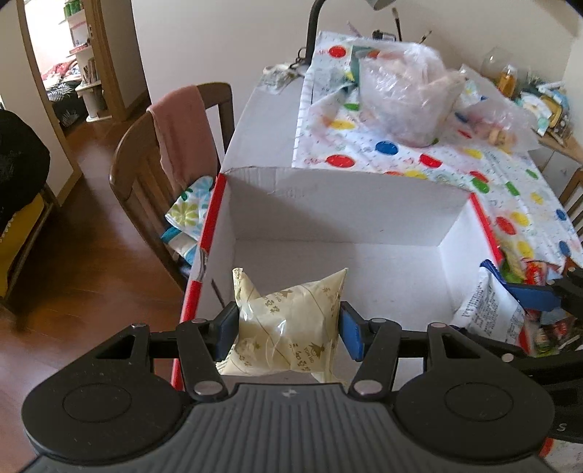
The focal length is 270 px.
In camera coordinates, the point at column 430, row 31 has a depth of 0.642 metres.
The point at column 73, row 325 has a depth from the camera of 0.954 metres.
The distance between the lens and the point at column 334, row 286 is 0.139 metres.
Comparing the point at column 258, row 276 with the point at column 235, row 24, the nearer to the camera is the point at column 258, row 276.
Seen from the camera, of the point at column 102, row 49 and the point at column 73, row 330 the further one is the point at column 102, row 49.
